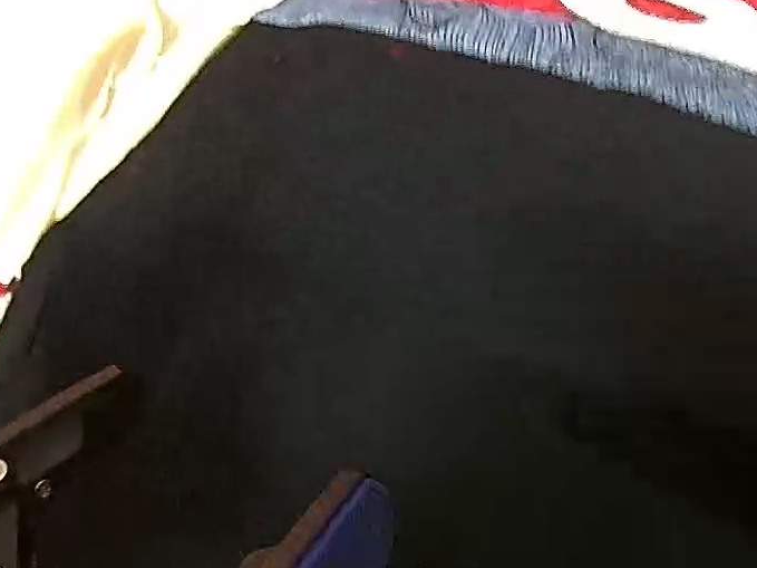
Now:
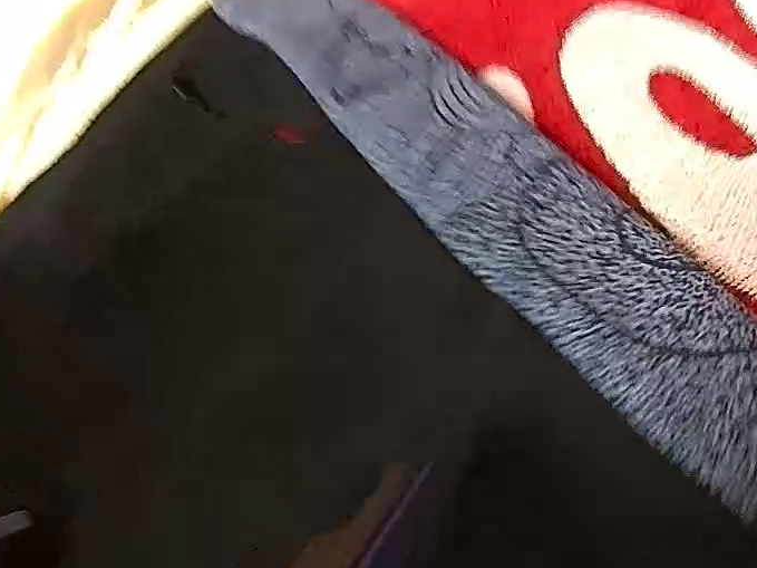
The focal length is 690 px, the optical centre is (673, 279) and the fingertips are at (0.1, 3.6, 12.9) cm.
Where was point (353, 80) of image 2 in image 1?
[431, 20]
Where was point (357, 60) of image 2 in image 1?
[425, 11]
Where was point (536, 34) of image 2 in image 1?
out of view
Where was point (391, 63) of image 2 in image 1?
[451, 10]
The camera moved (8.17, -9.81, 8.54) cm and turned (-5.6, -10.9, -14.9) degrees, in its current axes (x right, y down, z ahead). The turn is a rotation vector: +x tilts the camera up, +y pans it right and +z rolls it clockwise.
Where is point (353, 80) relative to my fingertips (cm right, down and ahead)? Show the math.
Same point in image 1: (431, 20)
Lens distortion: noticeable, but triangulation still works here
Corrected for the turn = (431, 20) rotated by (5.6, 10.9, 14.9) degrees = (644, -86)
Shift in x = 644 - 353 = 291 px
Pixels from centre = 644 - 673 = -29 px
Depth = (focal length × move right - pixels from centre × move ahead) / shift = (690 × 8.17 - (-29) × 8.54) / 291 = (5637.3 - (-247.66)) / 291 = 5884.96 / 291 = 20.2 cm
Right of the camera ≈ -10.5 cm
Down from the camera ≈ -6.5 cm
Offset = (right, down, depth) - fingertips = (-10.5, -6.5, 20.2) - (0.1, 3.6, 12.9) = (-10.6, -10.1, 7.3) cm
Would closing now pinch that exact spot? no
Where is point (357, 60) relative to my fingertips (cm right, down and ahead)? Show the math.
Same point in image 1: (425, 11)
Lens distortion: noticeable, but triangulation still works here
Corrected for the turn = (425, 11) rotated by (5.6, 10.9, 14.9) degrees = (641, -96)
Shift in x = 641 - 357 = 284 px
Pixels from centre = 641 - 673 = -32 px
Depth = (focal length × move right - pixels from centre × move ahead) / shift = (690 × 8.17 - (-32) × 8.54) / 284 = (5637.3 - (-273.28)) / 284 = 5910.58 / 284 = 20.8 cm
Right of the camera ≈ -10.7 cm
Down from the camera ≈ -7.4 cm
Offset = (right, down, depth) - fingertips = (-10.7, -7.4, 20.8) - (0.1, 3.6, 12.9) = (-10.8, -11.0, 7.9) cm
Would closing now pinch that exact spot? no
